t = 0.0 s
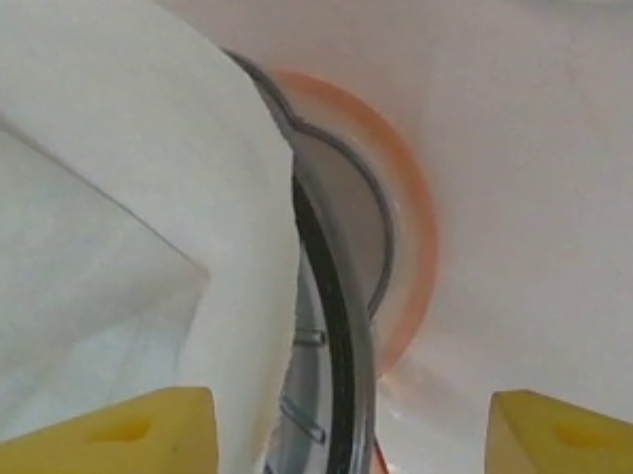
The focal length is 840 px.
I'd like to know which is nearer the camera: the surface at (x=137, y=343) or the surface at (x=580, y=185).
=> the surface at (x=137, y=343)
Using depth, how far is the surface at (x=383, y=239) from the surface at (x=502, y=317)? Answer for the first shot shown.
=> ~4.3 cm
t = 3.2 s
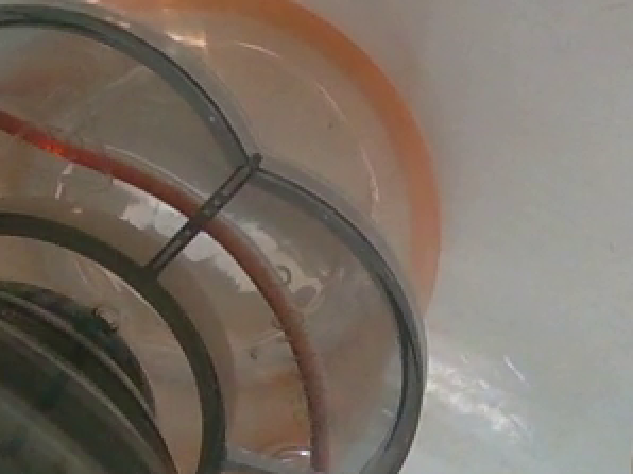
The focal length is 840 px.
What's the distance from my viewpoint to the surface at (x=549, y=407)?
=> ~19.6 cm
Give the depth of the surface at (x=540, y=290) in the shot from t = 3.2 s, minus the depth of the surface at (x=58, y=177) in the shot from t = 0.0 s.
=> 7.2 cm
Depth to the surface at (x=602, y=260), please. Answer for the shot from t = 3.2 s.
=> ~18.2 cm
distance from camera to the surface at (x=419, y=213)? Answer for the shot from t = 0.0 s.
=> ~25.7 cm
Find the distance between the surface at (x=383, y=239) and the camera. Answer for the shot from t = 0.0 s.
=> ~26.0 cm
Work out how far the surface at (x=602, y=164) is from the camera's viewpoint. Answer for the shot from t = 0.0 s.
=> ~24.4 cm
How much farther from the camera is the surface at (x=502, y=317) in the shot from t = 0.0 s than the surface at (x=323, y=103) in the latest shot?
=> 8.1 cm
